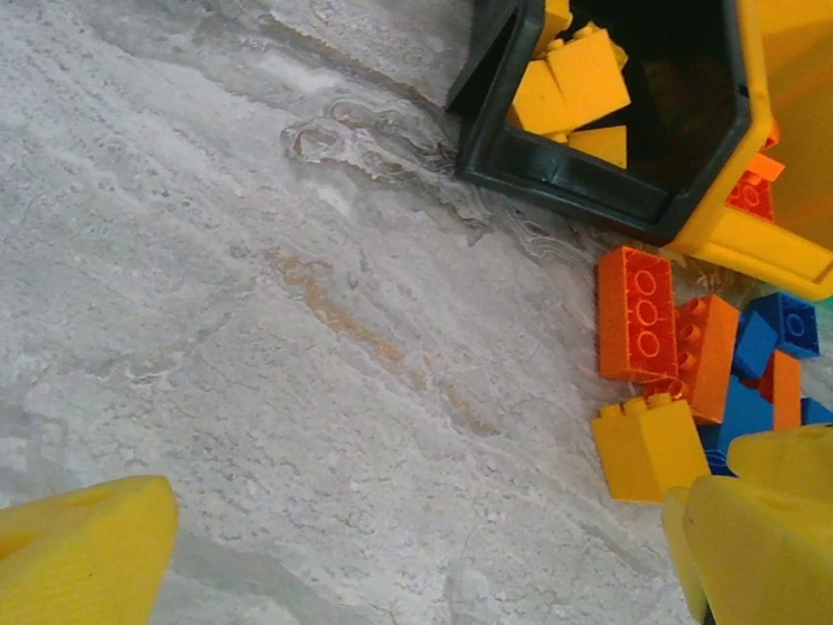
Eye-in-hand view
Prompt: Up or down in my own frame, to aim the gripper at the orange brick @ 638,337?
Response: down

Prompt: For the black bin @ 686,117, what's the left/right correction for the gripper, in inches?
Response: right by 5.1 in

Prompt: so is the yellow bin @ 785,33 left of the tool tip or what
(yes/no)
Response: no

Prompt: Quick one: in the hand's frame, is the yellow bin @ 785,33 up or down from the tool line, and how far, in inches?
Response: up by 3.7 in

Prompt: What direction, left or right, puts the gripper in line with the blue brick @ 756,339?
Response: right

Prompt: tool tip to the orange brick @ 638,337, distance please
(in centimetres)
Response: ~18.4 cm

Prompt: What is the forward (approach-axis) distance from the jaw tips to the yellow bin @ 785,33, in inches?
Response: ~11.8 in

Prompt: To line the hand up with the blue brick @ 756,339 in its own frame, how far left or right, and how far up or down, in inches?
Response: right by 6.7 in / down by 2.1 in

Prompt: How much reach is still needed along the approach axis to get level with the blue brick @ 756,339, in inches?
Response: ~6.4 in

